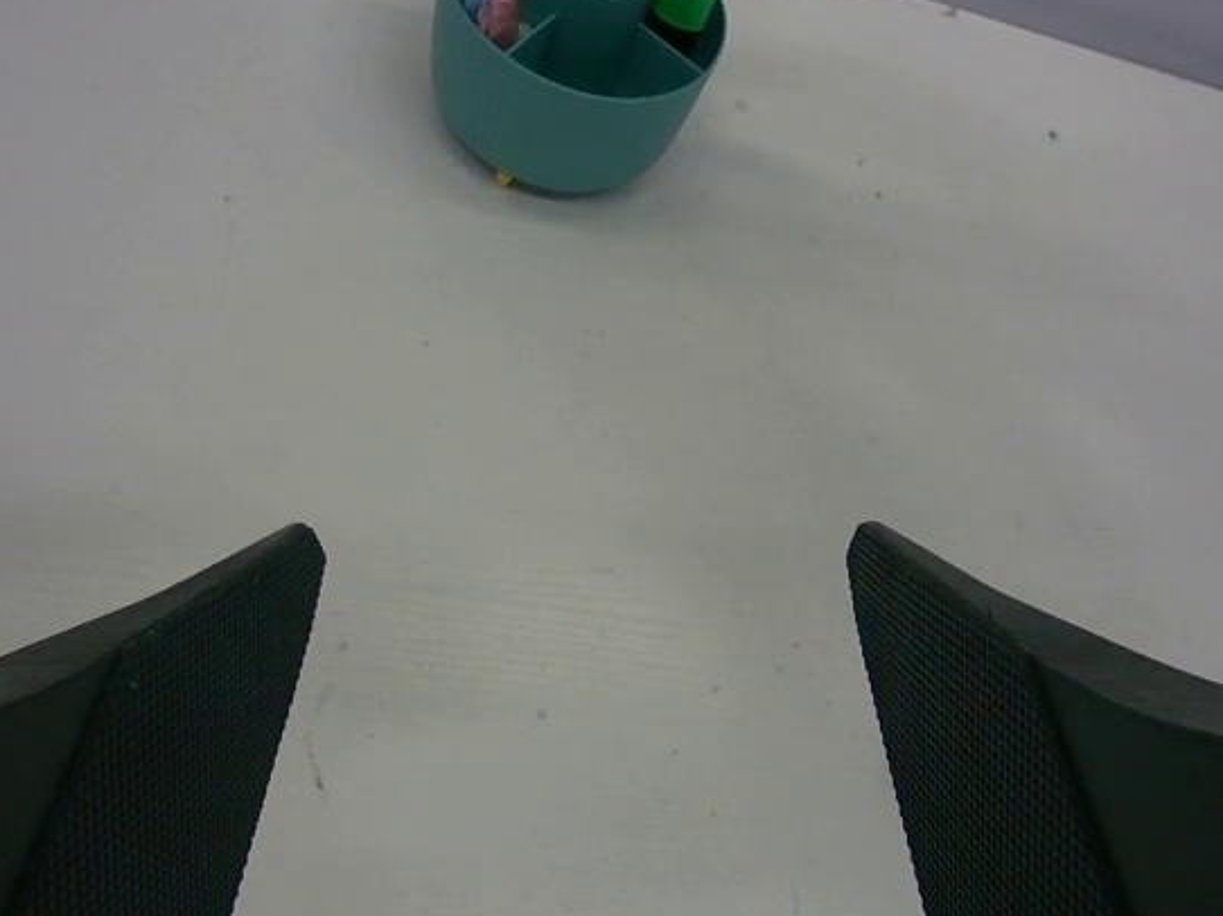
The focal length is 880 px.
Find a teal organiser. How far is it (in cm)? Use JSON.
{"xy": [576, 109], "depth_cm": 42.4}
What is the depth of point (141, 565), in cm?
36.9
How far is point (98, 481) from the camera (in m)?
0.376
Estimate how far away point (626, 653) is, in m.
0.418
